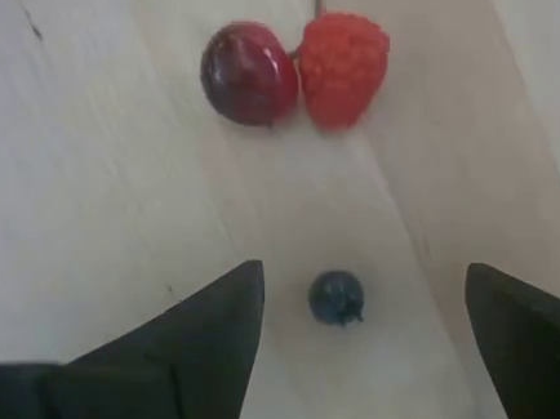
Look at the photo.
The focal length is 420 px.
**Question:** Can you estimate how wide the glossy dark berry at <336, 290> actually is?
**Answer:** 0.016 metres

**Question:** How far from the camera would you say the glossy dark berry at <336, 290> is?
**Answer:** 0.121 metres

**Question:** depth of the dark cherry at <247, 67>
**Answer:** 0.107 metres

